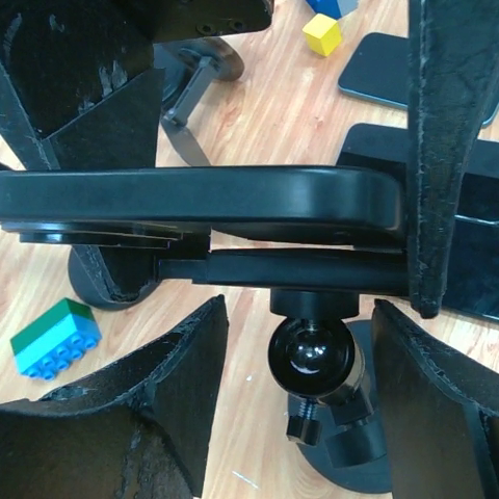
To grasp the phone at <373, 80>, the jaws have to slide right.
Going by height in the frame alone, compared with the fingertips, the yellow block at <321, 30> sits higher.
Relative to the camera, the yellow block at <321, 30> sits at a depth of 434 millimeters.
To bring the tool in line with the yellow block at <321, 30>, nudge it right.
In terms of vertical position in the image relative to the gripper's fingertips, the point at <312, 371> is further down.
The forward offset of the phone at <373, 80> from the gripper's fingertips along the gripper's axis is 303 millimeters.
